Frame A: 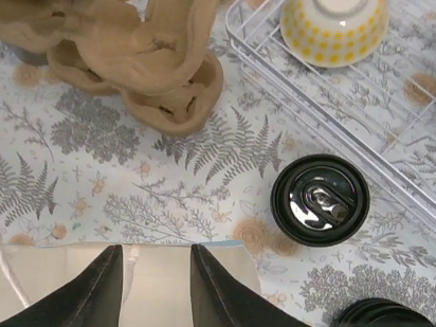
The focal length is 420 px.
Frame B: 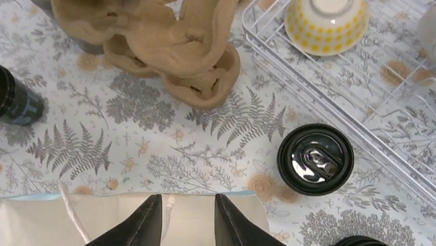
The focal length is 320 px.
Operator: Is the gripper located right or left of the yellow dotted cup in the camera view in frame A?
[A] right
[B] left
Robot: [B]
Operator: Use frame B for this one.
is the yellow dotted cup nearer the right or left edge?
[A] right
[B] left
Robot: [A]
